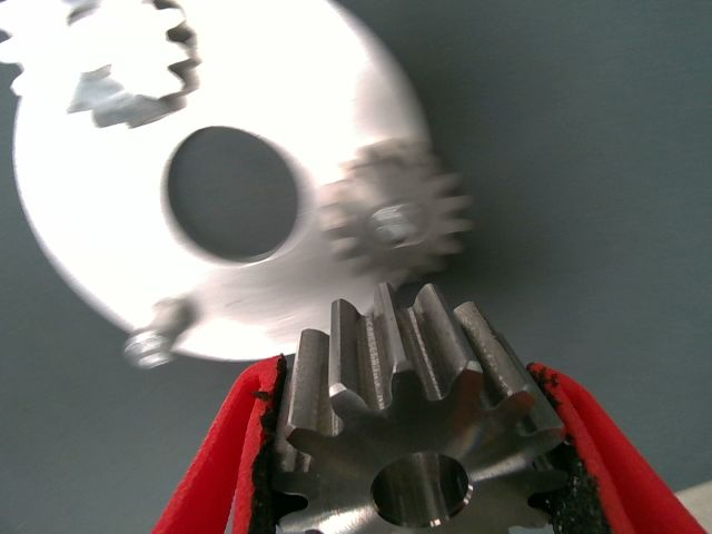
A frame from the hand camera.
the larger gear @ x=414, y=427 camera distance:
67 mm
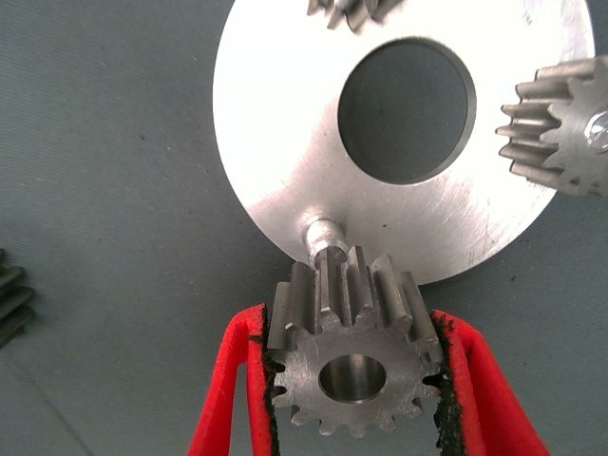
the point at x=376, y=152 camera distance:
144 mm
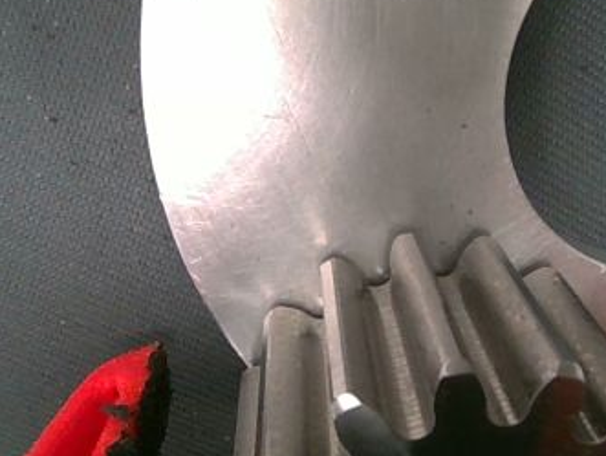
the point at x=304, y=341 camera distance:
89 mm
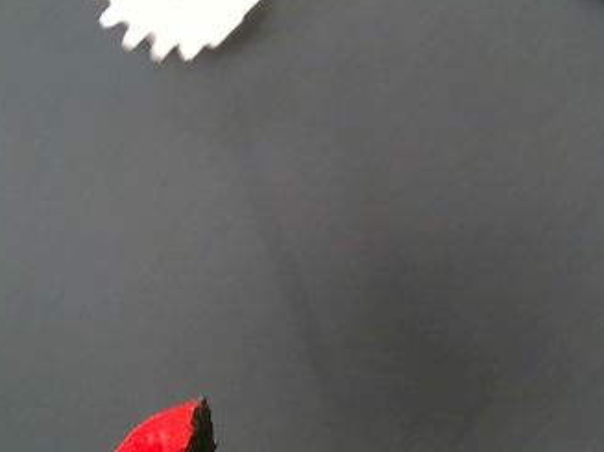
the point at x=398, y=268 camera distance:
283 mm
